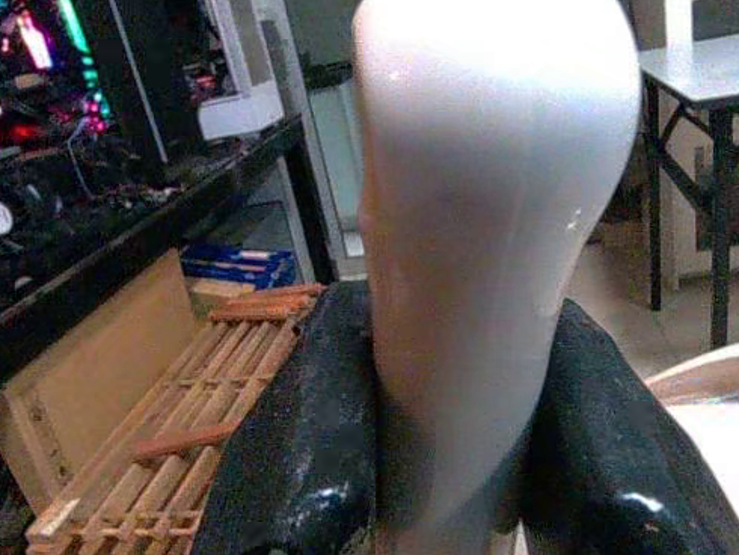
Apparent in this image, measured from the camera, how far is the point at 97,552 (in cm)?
75.5

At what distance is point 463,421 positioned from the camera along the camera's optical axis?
2.52 inches

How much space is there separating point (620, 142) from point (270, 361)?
0.897 m

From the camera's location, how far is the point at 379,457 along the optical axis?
7.3 cm

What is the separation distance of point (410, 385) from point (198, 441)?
792 mm

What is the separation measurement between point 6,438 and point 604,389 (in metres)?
0.881

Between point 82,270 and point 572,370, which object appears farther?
point 82,270

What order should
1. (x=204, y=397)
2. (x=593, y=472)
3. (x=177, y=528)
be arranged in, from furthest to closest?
(x=204, y=397) → (x=177, y=528) → (x=593, y=472)

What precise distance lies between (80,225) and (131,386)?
0.275 m

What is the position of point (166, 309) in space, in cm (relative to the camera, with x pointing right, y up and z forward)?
(-34.3, -5.5, 106.2)

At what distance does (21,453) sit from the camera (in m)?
0.794

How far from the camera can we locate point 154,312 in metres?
1.032

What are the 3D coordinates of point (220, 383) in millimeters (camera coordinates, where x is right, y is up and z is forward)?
(-218, -156, 921)

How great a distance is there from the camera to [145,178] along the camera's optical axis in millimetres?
1189

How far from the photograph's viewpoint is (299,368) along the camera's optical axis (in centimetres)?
7.1

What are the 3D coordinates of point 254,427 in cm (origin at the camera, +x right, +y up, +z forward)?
(-1.2, -1.6, 6.8)

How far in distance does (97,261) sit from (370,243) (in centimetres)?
92.0

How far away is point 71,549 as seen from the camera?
0.749 meters

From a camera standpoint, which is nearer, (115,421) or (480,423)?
(480,423)

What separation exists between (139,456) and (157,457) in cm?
2.2

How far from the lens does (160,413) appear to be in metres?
0.900

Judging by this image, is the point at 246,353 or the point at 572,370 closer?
the point at 572,370

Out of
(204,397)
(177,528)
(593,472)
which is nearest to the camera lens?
(593,472)
